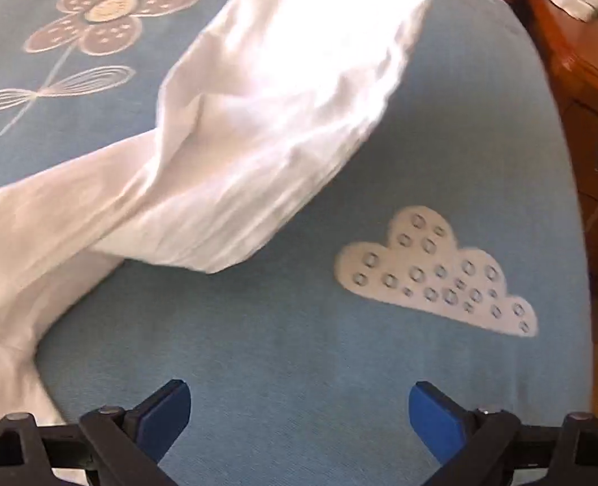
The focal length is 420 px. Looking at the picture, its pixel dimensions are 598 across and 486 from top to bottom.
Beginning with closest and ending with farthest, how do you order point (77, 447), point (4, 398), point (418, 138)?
point (77, 447) < point (4, 398) < point (418, 138)

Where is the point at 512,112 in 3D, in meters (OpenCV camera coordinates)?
(0.195, -0.124, 0.338)

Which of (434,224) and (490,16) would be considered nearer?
(434,224)

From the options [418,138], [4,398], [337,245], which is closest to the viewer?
[4,398]

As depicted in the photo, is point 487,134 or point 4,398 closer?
point 4,398

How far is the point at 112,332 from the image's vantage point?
0.19m

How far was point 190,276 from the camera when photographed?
21.2 cm

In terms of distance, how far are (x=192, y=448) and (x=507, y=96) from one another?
38.6 centimetres

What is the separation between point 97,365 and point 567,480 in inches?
7.64

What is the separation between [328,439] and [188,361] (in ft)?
0.25

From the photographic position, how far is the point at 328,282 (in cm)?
22.4

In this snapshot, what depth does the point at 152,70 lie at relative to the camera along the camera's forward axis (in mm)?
284

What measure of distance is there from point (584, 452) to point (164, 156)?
0.625 ft

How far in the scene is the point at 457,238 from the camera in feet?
0.84

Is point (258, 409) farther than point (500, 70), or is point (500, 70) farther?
point (500, 70)

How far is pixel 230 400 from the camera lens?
18.5cm

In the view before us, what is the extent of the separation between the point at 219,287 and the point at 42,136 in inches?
6.67

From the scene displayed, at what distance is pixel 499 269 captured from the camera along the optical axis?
25.3 cm

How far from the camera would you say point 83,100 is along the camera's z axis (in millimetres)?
263

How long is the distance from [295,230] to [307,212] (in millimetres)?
15

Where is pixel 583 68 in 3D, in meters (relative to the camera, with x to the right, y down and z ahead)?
(0.364, -0.239, 0.420)

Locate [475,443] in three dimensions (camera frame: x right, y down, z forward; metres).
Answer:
(0.039, 0.043, 0.078)

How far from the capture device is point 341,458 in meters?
0.18
